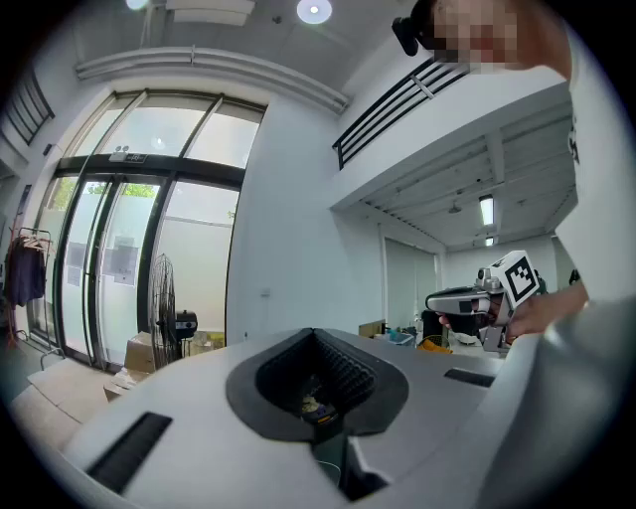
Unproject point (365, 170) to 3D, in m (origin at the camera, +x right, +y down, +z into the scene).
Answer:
(0.538, -0.948, 1.534)

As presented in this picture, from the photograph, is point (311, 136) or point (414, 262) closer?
point (311, 136)

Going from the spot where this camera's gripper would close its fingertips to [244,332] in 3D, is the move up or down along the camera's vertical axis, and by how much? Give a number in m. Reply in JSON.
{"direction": "down", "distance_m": 0.684}

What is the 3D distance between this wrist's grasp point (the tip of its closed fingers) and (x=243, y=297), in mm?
1432

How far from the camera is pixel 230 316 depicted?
1.22m

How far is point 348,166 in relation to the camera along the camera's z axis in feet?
5.87

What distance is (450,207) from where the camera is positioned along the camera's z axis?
2.20 meters

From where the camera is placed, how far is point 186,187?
139.1 centimetres

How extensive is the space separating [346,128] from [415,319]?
15.444ft

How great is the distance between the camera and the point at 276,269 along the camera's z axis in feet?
4.99

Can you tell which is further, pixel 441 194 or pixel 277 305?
pixel 441 194

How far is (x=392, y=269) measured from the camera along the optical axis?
9.769 ft

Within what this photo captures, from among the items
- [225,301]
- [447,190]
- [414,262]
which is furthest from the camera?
[414,262]

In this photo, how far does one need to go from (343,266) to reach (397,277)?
181.9 cm

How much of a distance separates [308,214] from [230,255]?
1.02 metres

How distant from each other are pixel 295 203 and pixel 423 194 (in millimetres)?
1965

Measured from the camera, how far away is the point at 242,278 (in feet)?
4.37

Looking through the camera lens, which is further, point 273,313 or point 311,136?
point 311,136

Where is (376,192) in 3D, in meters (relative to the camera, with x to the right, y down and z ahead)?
(0.892, -0.947, 2.120)

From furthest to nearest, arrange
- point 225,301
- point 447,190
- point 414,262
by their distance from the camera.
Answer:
point 414,262, point 447,190, point 225,301

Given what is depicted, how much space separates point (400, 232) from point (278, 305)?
2.94 m

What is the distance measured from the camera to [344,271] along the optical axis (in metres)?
2.01

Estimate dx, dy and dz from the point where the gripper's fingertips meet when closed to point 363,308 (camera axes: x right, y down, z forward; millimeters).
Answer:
(669, 748, 2006)

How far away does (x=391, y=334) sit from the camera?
2130mm

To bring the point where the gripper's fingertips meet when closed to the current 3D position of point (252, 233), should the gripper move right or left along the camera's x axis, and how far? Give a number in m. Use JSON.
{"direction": "left", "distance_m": 0.655}

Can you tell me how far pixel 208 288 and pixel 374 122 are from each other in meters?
3.05

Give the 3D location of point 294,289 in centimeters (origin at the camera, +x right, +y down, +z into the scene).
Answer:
(-24.4, 37.9, 158.9)
